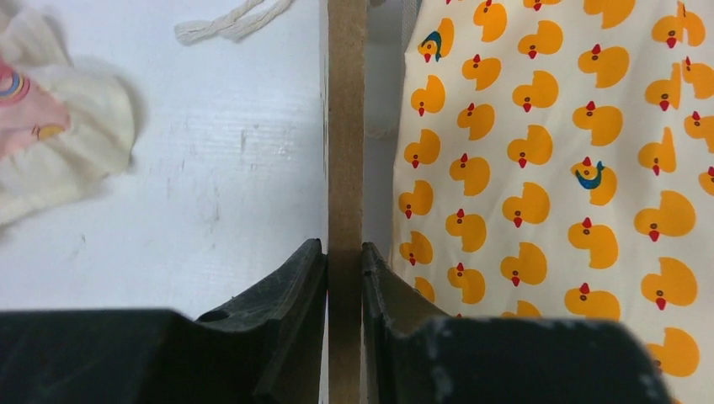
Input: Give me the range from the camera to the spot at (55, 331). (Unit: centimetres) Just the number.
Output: 3.2
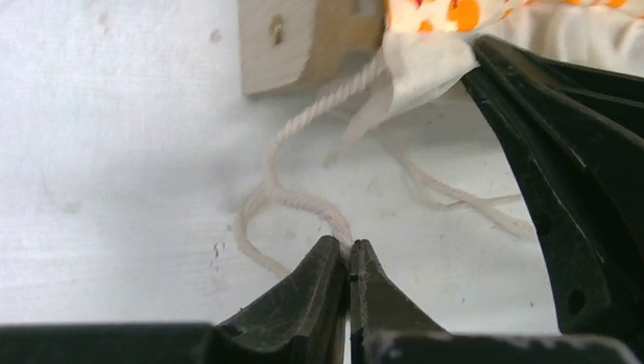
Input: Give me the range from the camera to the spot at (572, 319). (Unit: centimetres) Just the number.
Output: 13.6
